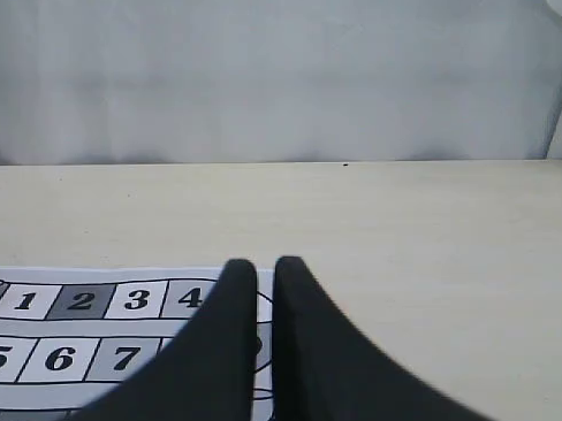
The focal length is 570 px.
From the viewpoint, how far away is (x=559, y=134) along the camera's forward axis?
0.761 metres

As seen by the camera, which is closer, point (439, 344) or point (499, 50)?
point (439, 344)

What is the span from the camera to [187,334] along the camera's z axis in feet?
0.279

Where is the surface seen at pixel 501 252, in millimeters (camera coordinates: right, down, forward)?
(211, 39, 568)

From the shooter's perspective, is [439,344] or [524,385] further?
[439,344]

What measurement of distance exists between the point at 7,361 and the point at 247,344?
39.4 cm

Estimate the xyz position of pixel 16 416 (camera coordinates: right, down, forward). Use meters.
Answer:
(-0.172, 0.134, 0.374)

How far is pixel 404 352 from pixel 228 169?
0.359 meters

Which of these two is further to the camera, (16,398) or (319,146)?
(319,146)

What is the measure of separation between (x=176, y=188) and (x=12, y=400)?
1.083 ft

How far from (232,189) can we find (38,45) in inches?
11.28

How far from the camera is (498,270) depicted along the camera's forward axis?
54.0 centimetres

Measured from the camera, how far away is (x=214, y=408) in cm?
6.3

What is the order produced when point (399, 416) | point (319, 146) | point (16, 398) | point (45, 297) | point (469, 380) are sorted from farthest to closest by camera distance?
point (319, 146)
point (45, 297)
point (469, 380)
point (16, 398)
point (399, 416)

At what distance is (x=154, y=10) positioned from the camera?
641 millimetres

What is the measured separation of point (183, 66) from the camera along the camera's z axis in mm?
676

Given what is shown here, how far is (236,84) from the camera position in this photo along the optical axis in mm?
694

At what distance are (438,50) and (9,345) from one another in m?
0.563

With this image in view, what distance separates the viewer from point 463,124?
0.747 metres

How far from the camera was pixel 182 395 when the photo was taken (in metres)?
0.067

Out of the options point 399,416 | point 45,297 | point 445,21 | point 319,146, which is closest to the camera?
point 399,416

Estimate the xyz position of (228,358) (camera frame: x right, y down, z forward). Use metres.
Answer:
(-0.007, 0.020, 0.078)

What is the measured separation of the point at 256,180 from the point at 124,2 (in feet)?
0.852
